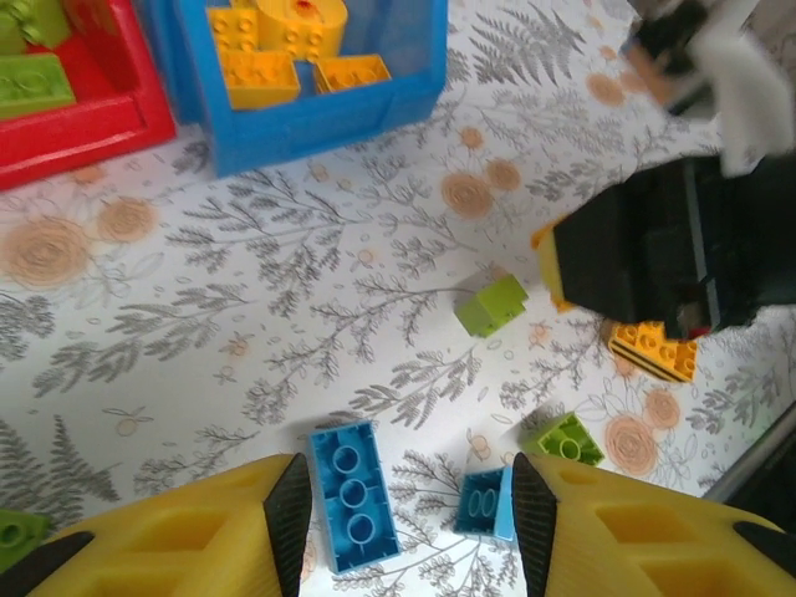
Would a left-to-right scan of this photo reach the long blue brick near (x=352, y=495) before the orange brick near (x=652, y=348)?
Yes
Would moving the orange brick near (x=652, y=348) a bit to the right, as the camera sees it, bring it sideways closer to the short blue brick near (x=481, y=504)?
No
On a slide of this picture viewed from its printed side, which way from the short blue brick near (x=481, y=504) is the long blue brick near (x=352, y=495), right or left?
Left
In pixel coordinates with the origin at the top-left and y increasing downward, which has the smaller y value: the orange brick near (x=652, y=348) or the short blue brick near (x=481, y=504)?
The orange brick
